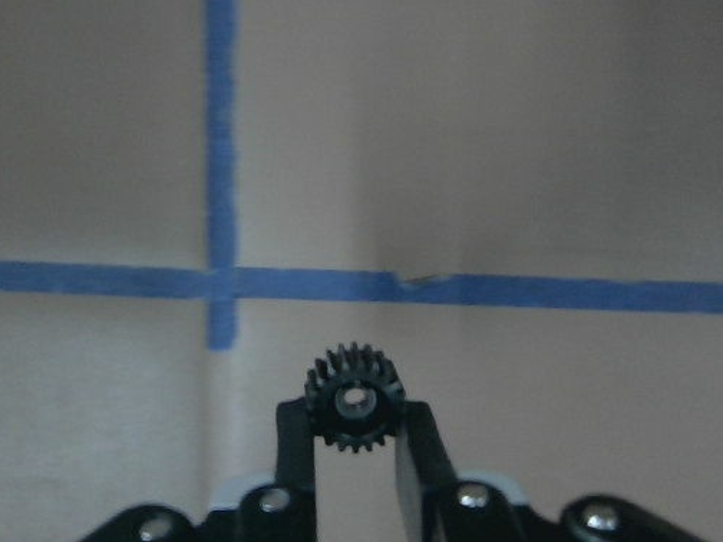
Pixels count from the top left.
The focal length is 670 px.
(1) Need depth of the gear from the camera. Report lengths in m. Round it.
Solution: ~0.15 m
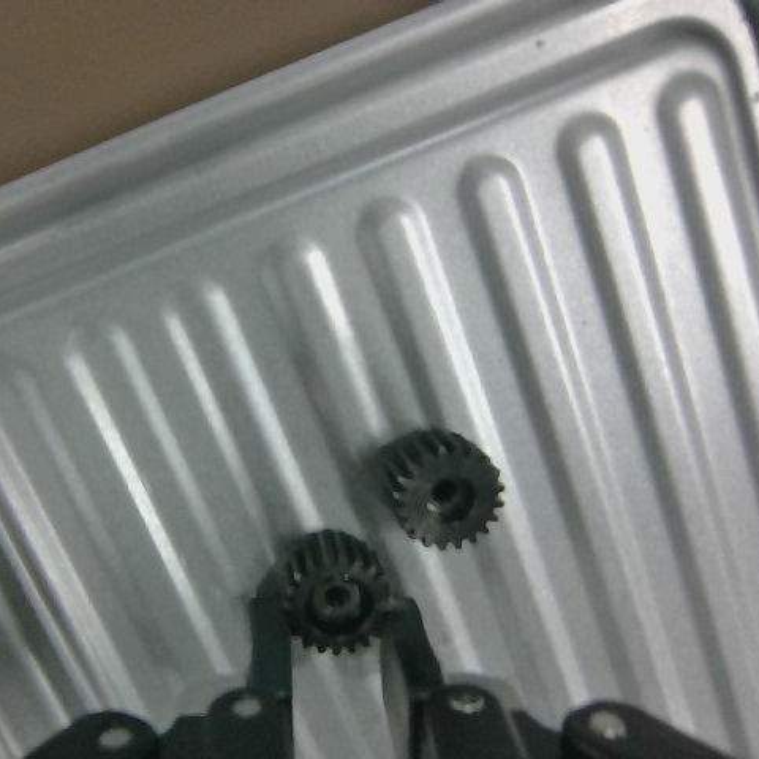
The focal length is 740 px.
(2) Need depth of the gear near (443, 481) from the camera. Report lengths in m. Round it.
Solution: ~0.14 m
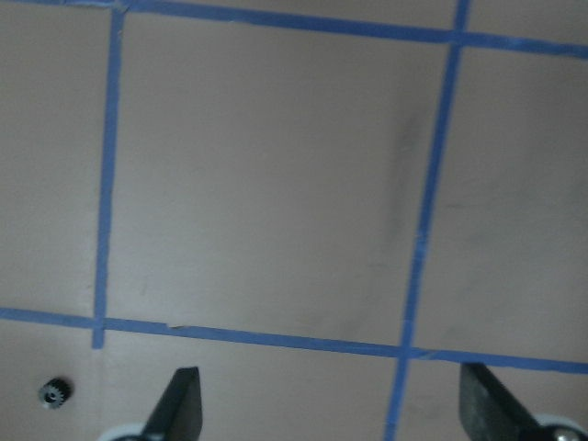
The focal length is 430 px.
(3) Need depth of the gear from the camera. Report lengths in m. Round it.
Solution: ~0.37 m
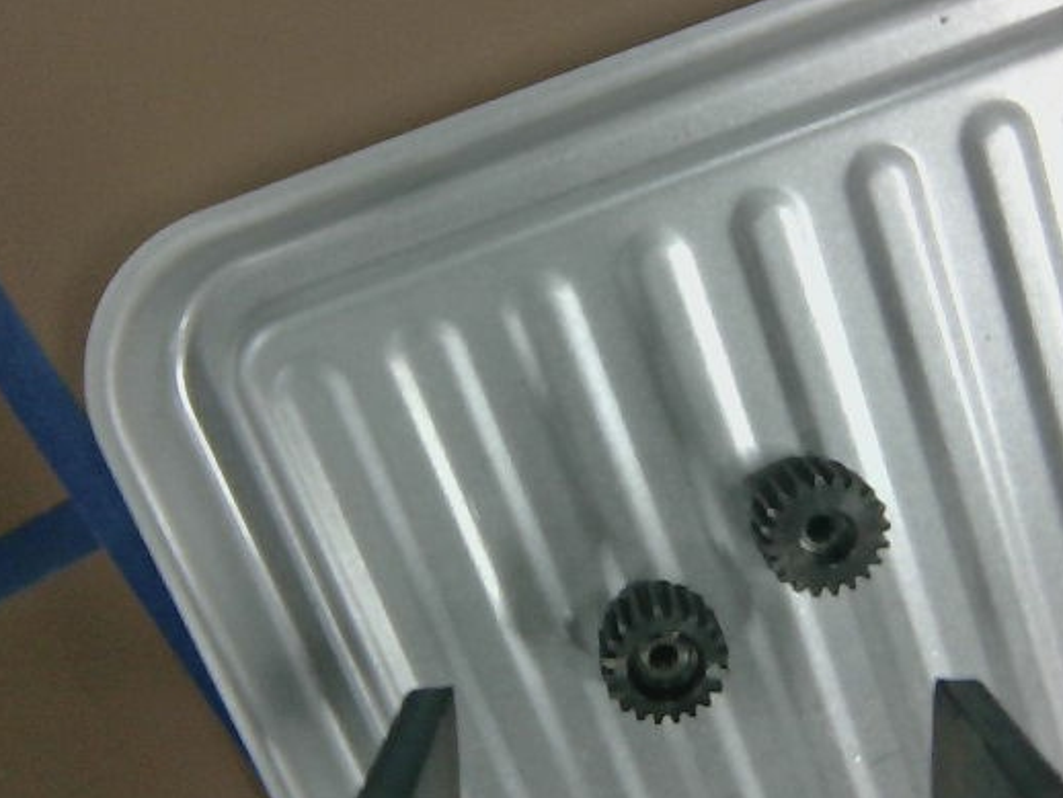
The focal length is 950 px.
(4) Need depth of the gear near (663, 653) from the camera. Report lengths in m. Round it.
Solution: ~0.17 m
